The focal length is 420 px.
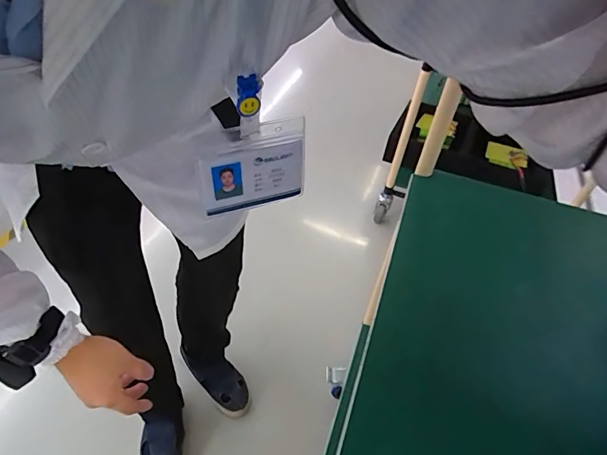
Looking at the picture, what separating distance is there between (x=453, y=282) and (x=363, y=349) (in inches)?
7.55

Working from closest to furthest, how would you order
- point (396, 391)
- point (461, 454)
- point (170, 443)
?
1. point (461, 454)
2. point (396, 391)
3. point (170, 443)

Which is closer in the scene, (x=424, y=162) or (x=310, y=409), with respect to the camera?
(x=424, y=162)

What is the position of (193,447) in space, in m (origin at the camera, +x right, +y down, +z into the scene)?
(-0.259, 0.519, 0.966)

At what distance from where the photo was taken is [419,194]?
0.71m

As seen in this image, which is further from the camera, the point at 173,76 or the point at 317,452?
the point at 317,452

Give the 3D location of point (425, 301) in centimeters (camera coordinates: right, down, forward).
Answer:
(16.4, 10.0, 58.0)

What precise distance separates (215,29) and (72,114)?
0.389 ft

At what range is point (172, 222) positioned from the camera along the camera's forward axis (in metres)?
0.65

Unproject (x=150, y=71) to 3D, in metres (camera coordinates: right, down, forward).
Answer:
(-0.101, -0.102, 0.266)

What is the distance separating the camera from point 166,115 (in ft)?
1.12

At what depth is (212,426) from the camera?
3.294ft

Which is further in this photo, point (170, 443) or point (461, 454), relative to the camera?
point (170, 443)

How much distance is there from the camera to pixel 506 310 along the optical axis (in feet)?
1.90

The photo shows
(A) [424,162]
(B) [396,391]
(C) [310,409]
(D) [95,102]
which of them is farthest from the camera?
(C) [310,409]

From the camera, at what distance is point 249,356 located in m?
1.21

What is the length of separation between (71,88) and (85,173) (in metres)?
0.34

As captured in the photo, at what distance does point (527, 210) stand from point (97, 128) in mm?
661

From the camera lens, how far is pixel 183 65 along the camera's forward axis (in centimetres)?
27.0

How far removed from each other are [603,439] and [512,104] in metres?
0.40

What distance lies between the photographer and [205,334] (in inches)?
39.10

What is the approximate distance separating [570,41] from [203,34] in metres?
0.20

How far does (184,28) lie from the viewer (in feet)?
0.78
